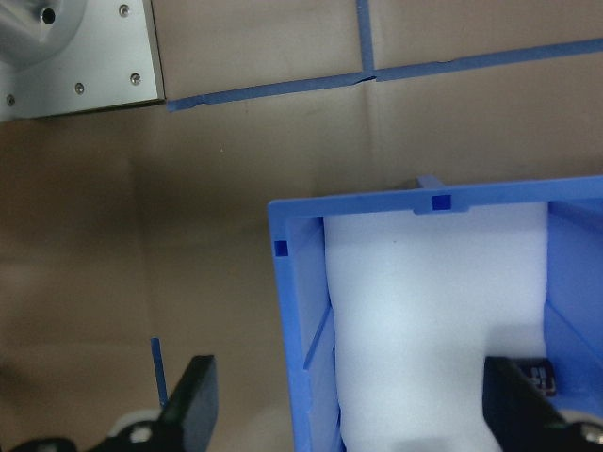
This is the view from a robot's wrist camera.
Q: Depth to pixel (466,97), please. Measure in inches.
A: around 14.1 inches
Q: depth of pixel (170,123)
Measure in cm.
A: around 41.3 centimeters
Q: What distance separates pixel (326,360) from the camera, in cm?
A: around 34.6 centimeters
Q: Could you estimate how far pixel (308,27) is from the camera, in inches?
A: around 14.8 inches
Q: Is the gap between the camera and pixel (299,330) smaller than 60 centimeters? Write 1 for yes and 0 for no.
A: 1
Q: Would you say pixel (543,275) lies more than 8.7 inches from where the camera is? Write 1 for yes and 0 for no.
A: 1
